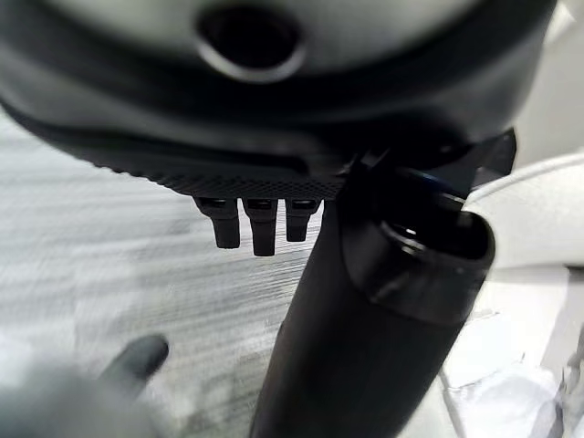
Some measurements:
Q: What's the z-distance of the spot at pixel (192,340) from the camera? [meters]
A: 0.495 m.
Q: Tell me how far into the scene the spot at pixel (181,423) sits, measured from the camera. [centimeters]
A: 46.4 cm.
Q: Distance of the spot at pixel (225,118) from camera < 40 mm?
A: No.
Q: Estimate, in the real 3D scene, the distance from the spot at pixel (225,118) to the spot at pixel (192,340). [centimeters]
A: 52.7 cm.
